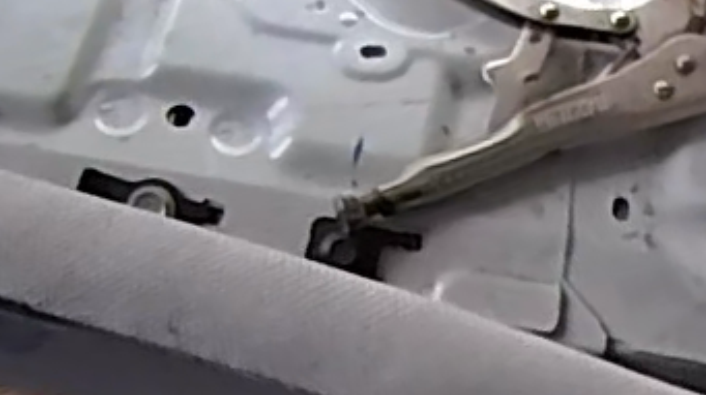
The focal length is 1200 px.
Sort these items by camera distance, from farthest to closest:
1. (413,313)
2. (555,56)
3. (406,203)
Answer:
(555,56)
(406,203)
(413,313)

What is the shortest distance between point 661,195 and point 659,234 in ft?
0.057

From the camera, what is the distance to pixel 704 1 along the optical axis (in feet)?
1.712

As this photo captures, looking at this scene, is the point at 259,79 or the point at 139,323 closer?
the point at 139,323

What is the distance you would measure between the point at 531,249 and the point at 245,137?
0.407 feet

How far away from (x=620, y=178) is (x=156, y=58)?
0.660 feet

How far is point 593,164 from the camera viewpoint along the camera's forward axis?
49.3 centimetres

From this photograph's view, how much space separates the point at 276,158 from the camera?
48.6 cm

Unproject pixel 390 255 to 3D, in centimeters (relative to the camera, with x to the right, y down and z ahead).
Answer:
(1.5, 2.3, 47.2)

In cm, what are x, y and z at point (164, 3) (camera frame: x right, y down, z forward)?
(-8.3, -8.6, 52.8)

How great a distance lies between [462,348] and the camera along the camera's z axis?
183mm

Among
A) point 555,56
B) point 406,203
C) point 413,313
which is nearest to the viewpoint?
point 413,313

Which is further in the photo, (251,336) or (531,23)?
(531,23)

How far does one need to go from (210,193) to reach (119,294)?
293 mm

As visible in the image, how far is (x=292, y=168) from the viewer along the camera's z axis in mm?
485

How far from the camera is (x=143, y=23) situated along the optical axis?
1.710 ft

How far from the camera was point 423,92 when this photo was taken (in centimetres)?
50.3

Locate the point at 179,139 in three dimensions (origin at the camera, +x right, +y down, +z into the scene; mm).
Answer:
(-71, -24, 493)

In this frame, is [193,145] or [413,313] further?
[193,145]

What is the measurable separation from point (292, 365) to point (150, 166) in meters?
0.309

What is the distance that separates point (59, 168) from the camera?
484mm

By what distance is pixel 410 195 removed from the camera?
0.467 m

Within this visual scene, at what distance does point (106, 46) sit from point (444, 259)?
171 millimetres
